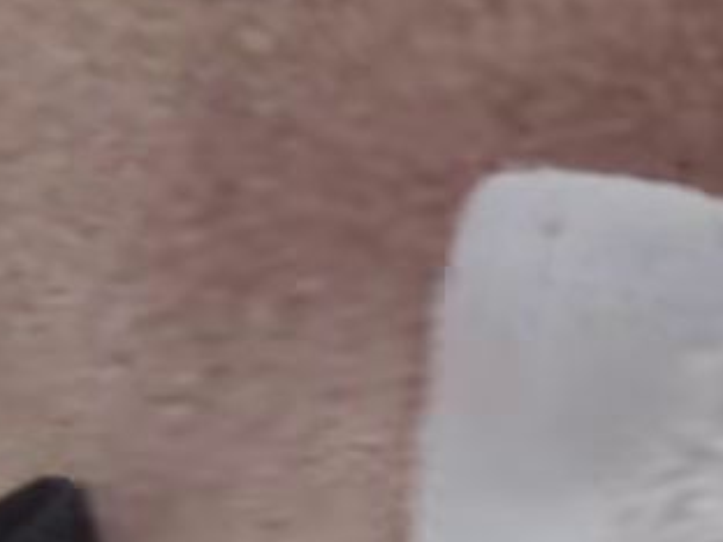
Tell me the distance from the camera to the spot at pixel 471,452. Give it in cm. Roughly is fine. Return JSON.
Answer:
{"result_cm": 10}
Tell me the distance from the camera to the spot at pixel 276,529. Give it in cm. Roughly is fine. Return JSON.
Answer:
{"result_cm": 11}
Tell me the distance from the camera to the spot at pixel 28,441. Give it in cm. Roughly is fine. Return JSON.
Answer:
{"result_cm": 11}
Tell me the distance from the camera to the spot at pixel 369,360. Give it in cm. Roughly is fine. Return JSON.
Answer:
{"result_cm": 10}
